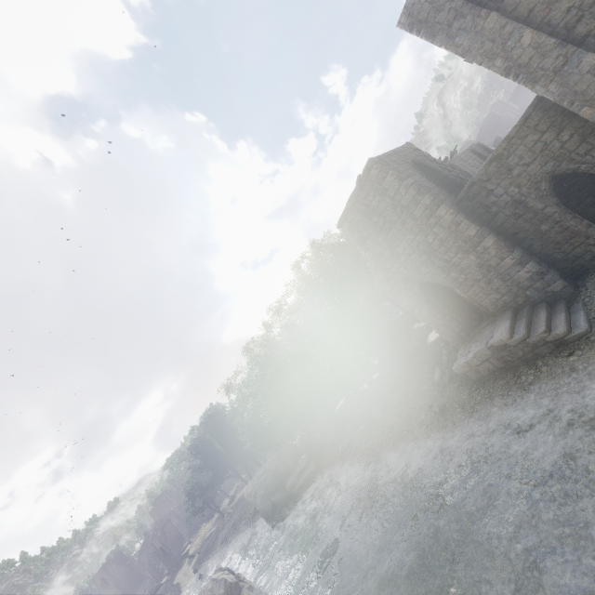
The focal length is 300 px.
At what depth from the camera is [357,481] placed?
63.9ft

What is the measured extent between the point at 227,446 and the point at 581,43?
46.0 m

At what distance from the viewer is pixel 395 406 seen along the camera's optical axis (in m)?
20.5

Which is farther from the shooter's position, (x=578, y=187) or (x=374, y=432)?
(x=374, y=432)

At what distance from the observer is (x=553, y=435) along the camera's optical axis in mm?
9961

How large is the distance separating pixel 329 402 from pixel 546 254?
35.0 metres

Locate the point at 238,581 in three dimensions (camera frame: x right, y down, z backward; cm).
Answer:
(-401, 1930, -2022)

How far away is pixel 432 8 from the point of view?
35.5 ft

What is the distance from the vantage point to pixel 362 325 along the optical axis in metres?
21.8

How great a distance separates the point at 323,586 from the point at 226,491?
64.1m

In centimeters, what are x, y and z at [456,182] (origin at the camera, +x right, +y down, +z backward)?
(885, -637, -1652)

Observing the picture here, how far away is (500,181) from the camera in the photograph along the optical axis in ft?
43.1

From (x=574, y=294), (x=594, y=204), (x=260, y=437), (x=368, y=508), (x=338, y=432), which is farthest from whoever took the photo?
(x=260, y=437)

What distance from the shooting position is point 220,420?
4244 centimetres

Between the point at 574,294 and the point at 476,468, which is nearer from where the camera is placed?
the point at 476,468

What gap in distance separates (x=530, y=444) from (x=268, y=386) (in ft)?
70.7

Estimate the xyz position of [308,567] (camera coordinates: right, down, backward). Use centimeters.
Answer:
(67, 1692, -1864)

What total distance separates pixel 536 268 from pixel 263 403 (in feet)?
97.8

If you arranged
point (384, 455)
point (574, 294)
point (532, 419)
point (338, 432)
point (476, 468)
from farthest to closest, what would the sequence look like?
point (338, 432)
point (384, 455)
point (574, 294)
point (476, 468)
point (532, 419)

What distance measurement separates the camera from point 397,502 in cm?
1476

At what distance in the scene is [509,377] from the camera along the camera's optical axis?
13188 millimetres

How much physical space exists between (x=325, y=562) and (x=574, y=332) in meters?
17.5
